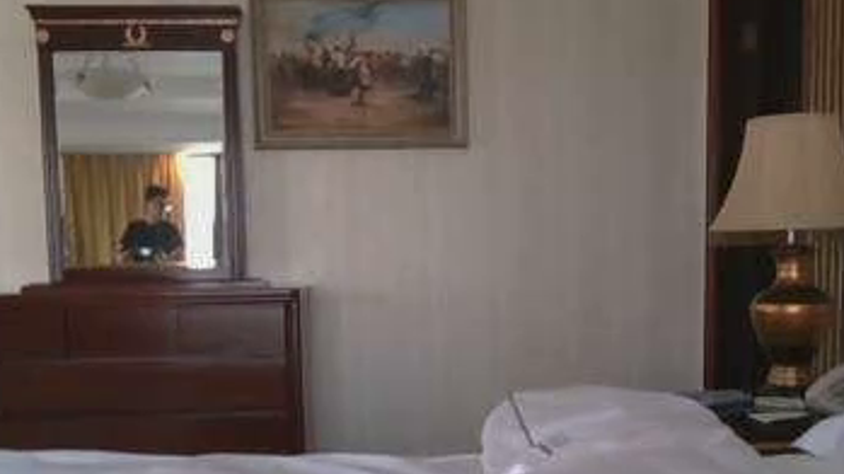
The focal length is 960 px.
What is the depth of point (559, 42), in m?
3.631
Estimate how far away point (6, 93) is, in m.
3.432
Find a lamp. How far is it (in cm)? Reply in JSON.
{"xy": [792, 189], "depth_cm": 235.5}
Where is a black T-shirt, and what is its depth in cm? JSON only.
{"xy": [146, 240], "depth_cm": 351.2}
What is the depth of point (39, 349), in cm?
307.6
